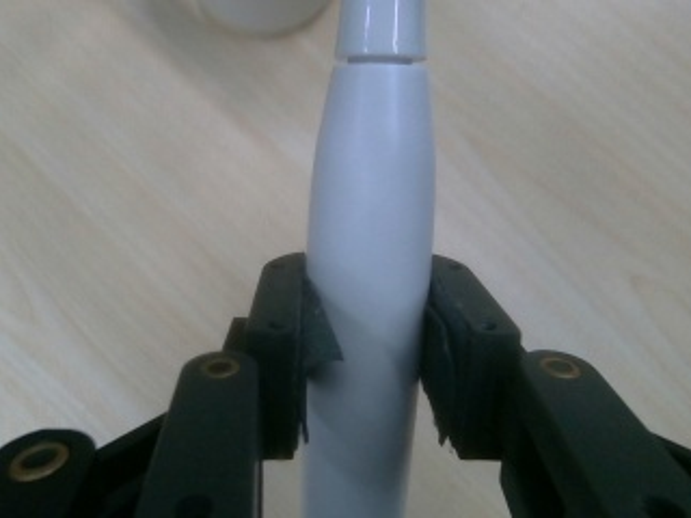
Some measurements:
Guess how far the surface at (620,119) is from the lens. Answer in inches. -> Approximately 8.6in.
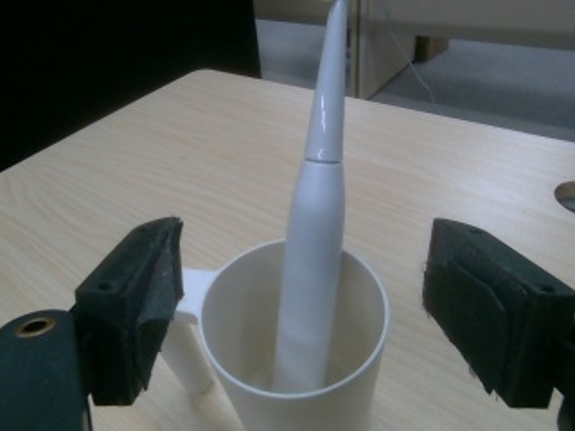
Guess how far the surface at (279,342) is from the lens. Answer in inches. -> Approximately 6.9in.
